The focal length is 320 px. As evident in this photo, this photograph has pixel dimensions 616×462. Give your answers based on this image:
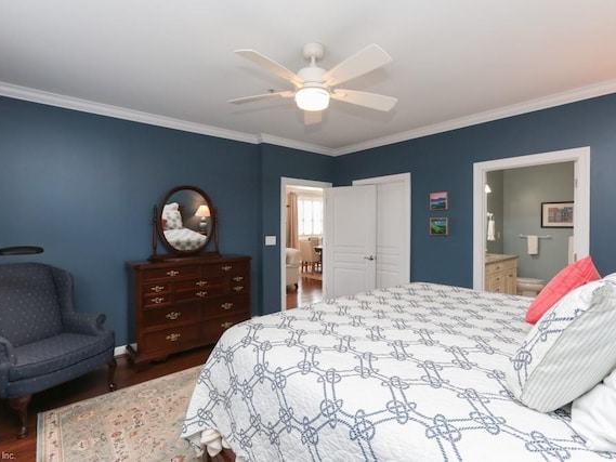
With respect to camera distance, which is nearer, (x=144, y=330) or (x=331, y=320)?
(x=331, y=320)

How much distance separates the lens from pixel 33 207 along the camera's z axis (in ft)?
9.96

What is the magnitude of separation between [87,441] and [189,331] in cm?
138

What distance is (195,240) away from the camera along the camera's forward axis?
391 cm

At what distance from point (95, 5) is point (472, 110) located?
10.8ft

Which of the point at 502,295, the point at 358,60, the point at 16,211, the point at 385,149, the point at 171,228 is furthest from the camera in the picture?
the point at 385,149

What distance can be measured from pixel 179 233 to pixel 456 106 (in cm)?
331

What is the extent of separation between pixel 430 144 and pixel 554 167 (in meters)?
2.45

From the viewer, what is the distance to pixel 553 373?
924 millimetres

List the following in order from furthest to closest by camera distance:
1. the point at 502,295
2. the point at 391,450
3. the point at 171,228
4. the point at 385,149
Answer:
the point at 385,149 → the point at 171,228 → the point at 502,295 → the point at 391,450

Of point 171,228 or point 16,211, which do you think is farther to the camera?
point 171,228

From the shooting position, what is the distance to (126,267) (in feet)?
11.5

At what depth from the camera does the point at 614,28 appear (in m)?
1.92

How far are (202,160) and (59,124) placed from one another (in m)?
1.39

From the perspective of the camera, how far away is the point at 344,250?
4.83 m

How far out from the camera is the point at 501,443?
2.75ft

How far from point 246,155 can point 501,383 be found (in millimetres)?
3954

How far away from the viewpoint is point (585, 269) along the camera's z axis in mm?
1614

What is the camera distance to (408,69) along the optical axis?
2461 mm

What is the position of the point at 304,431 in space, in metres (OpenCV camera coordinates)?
(-0.01, 0.72, 1.16)

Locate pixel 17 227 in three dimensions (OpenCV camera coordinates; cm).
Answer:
(-256, -3, 298)

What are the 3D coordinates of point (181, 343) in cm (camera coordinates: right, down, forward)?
(-129, 115, 337)

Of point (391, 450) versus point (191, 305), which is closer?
point (391, 450)
